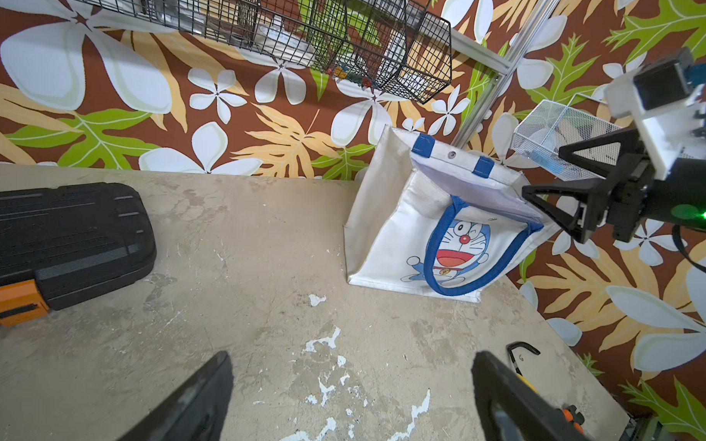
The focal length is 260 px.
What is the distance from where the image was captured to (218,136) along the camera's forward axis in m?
0.528

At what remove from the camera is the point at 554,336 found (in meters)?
0.587

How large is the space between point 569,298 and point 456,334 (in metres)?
0.370

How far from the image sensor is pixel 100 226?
313 mm

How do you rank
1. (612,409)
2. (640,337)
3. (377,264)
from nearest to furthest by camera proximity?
(377,264)
(612,409)
(640,337)

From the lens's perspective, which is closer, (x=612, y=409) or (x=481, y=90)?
(x=612, y=409)

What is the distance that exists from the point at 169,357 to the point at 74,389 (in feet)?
0.256

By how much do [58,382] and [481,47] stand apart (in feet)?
2.921

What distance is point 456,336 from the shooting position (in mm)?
485

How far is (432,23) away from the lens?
533 millimetres

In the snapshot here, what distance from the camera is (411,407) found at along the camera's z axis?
366 millimetres

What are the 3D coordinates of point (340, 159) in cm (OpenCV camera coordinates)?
(-3.3, -15.5, 70.9)

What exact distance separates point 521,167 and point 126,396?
0.891 meters

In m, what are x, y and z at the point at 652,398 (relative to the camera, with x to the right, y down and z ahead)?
(0.610, 0.339, 0.524)

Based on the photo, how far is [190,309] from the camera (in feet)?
1.146

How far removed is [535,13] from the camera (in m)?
0.656

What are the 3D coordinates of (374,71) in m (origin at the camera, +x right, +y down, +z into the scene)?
(0.047, -0.309, 0.572)

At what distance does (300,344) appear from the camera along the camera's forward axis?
0.369 meters

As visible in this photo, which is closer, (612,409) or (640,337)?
(612,409)

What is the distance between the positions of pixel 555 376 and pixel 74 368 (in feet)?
2.429

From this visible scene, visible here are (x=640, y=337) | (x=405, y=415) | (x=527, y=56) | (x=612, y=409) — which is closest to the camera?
(x=405, y=415)

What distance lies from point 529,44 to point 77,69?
37.66 inches

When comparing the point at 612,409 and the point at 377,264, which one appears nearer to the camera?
the point at 377,264
